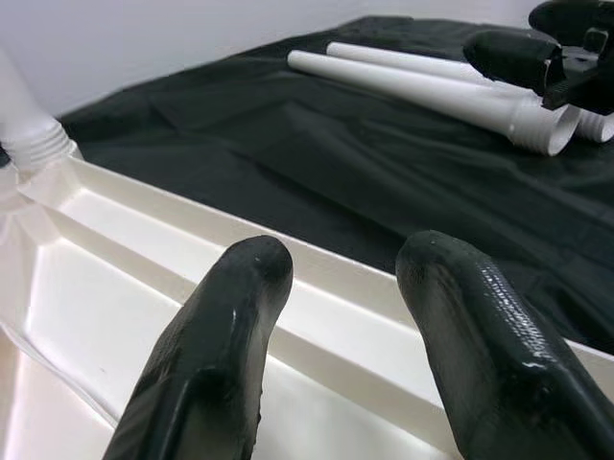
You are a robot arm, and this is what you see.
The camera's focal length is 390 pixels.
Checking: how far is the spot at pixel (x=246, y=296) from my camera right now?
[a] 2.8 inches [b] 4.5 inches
[a]
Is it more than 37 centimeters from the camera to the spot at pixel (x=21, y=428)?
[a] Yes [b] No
[b]
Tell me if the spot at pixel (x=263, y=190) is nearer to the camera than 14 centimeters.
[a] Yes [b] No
[b]
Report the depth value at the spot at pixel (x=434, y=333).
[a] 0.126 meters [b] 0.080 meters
[b]
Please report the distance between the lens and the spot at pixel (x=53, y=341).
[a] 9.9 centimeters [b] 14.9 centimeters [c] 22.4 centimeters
[c]
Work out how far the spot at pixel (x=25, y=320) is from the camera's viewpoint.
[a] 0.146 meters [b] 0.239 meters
[b]
